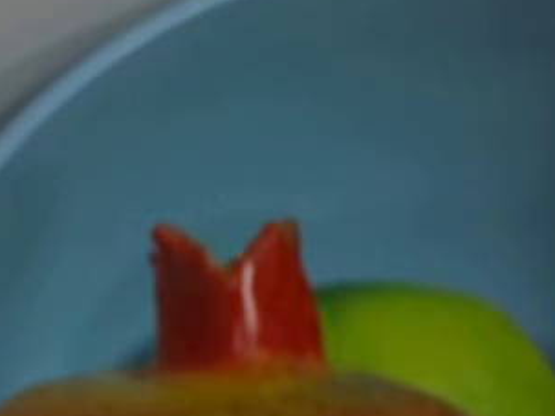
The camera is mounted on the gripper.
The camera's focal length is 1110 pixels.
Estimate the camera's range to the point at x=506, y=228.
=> In camera coordinates, the point at x=506, y=228 has a depth of 0.249 m.
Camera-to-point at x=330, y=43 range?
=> The camera is separated from the point at x=330, y=43 by 0.211 m.
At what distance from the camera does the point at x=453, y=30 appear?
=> From where the picture was taken, the point at x=453, y=30 is about 0.214 m away.
